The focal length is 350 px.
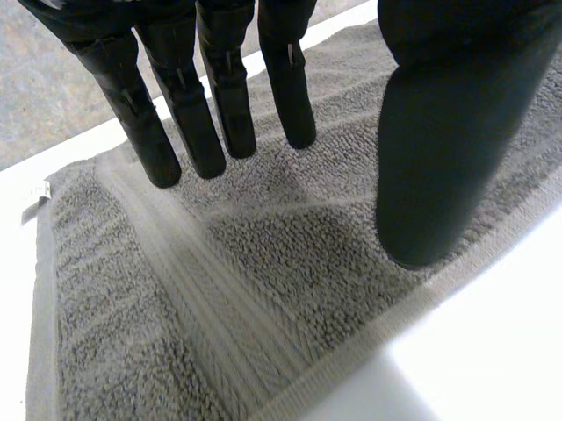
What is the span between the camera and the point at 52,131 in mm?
572

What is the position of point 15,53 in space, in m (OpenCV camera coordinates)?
(-0.398, -0.240, 0.511)

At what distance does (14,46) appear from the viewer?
0.507 meters

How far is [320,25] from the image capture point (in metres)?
0.677

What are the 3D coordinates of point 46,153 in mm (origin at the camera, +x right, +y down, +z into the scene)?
(-390, -99, 565)

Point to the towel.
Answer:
[264, 290]

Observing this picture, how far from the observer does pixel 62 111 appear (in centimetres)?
56.7

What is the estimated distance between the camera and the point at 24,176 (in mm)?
514

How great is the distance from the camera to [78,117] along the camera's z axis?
0.580 m

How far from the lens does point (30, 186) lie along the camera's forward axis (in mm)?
479

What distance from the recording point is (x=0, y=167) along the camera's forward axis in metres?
0.561

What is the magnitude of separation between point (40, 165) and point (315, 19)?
0.563 meters
